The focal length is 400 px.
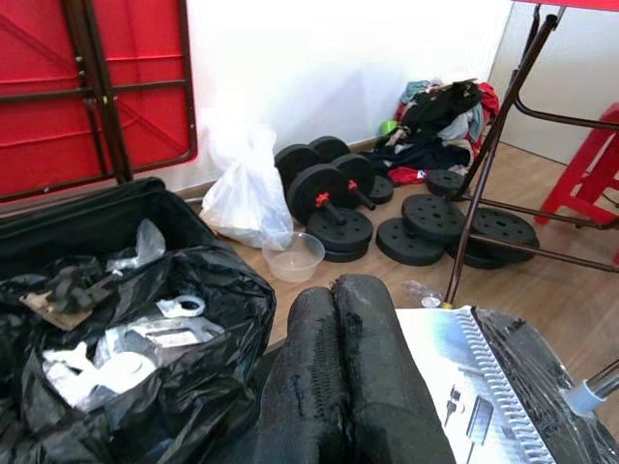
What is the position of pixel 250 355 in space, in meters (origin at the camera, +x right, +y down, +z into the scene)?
(-0.111, 0.214, 0.690)

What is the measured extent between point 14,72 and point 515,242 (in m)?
1.260

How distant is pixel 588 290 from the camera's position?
44.11 inches

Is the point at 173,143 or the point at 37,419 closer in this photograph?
the point at 37,419

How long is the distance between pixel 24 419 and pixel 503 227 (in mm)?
1171

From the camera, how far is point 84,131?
36.50 inches

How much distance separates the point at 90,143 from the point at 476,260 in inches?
42.33

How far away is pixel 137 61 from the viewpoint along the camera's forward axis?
0.933 meters

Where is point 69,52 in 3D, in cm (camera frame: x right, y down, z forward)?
(-52.4, -38.6, 83.6)

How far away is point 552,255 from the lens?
1.014 meters

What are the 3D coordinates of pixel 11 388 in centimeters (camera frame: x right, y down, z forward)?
(-44.9, 22.9, 58.3)

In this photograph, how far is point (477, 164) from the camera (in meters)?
1.102

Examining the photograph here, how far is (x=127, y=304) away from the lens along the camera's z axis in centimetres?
74.4

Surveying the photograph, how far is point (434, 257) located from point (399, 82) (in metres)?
0.911

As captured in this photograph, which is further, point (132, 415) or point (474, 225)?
point (474, 225)

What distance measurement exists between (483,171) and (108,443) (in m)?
1.018

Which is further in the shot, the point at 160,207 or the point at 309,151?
the point at 309,151

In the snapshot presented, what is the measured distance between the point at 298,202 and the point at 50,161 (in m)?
0.632

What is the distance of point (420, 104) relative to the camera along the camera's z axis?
1.637 metres

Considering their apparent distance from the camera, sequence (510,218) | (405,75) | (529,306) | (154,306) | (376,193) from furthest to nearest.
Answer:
(405,75) > (376,193) > (510,218) > (529,306) > (154,306)

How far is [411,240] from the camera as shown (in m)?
1.186

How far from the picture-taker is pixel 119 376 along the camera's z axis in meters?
0.605

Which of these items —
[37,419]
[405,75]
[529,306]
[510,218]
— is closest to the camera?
[37,419]
